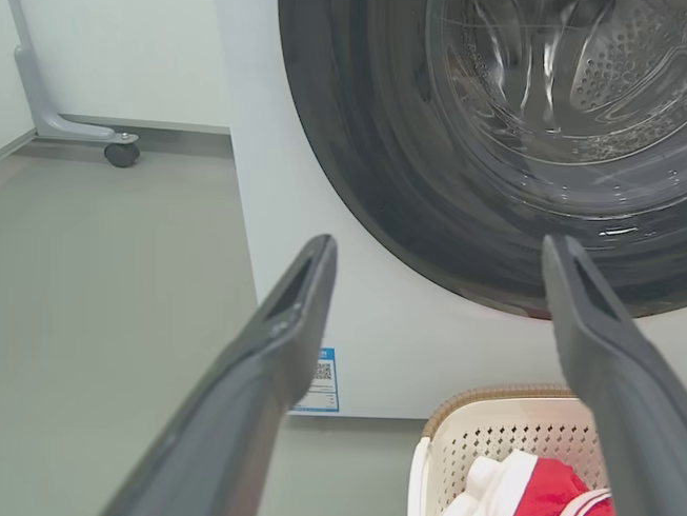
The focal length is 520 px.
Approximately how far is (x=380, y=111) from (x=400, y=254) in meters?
0.126

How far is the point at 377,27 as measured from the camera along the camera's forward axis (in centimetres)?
36.7

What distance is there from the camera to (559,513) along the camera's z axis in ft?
1.527

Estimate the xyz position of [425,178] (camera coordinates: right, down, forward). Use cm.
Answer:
(6.8, -6.6, 42.1)

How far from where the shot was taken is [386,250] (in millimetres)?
454

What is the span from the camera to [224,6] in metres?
0.384

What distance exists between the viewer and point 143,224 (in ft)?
3.490

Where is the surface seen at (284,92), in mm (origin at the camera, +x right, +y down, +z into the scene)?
(-45, -130, 410)

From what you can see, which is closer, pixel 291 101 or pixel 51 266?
pixel 291 101

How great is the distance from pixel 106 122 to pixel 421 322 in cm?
102.9

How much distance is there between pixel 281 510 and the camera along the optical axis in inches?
23.47

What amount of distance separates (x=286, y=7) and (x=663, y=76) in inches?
12.35

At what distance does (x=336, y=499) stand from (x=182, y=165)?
0.902 m

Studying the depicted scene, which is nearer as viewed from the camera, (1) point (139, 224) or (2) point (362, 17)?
(2) point (362, 17)

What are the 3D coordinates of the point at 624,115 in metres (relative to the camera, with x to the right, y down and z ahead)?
(0.247, -0.126, 0.415)

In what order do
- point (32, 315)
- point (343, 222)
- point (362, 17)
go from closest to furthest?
point (362, 17) → point (343, 222) → point (32, 315)

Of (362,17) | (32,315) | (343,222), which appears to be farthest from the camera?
(32,315)

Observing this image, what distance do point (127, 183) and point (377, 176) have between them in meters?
0.923

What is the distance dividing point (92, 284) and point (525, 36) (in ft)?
2.607

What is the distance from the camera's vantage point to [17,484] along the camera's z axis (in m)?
0.641

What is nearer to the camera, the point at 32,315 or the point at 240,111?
the point at 240,111

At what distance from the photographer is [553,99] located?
414 mm

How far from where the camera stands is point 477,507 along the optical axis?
1.679 ft
